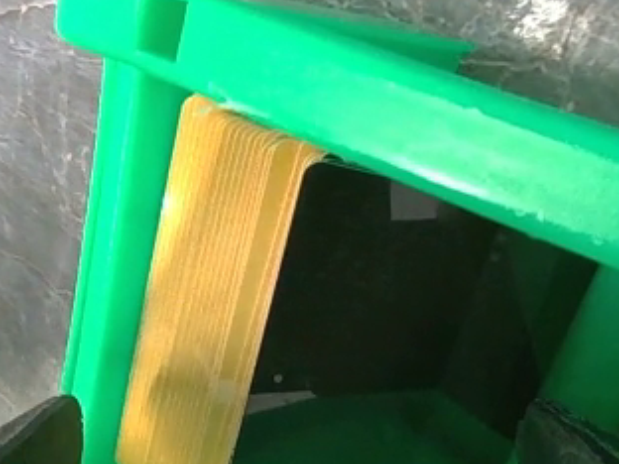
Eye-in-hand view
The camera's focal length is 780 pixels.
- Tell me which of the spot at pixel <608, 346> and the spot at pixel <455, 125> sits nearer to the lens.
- The spot at pixel <455, 125> is the nearer one.
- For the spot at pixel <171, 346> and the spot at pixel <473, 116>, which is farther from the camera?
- Looks like the spot at pixel <171, 346>.
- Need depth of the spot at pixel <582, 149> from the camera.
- I'd say 8.2 centimetres.
